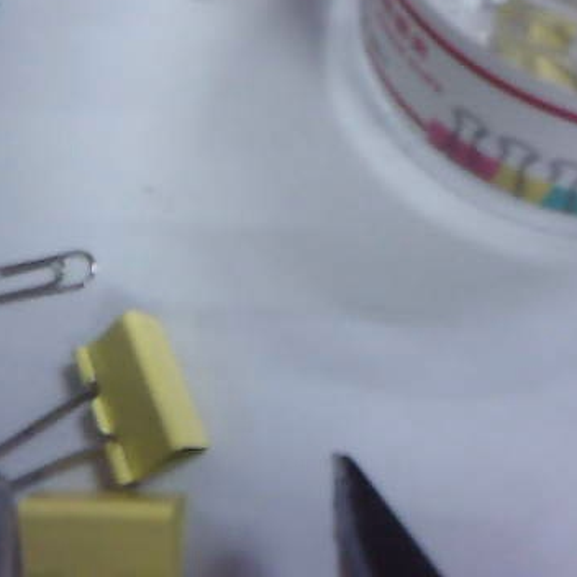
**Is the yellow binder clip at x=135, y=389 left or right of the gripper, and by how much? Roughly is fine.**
left by 9 mm

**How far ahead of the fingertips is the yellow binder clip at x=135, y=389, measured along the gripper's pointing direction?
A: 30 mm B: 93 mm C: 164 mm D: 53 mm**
A

